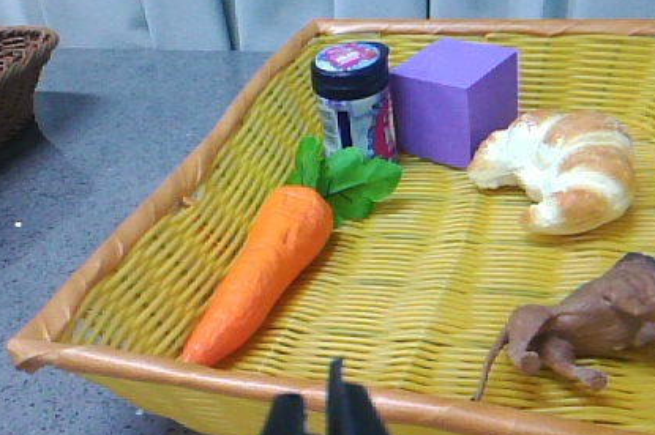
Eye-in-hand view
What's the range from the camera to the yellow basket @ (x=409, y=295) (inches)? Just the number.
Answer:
15.9
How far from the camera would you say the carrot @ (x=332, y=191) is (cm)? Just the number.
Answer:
46.2
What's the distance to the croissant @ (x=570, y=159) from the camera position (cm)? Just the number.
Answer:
43.1
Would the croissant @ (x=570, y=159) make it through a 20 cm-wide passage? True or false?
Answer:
true
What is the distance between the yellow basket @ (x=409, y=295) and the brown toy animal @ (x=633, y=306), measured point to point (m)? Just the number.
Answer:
0.112
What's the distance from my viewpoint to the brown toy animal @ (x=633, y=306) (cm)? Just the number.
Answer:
33.0
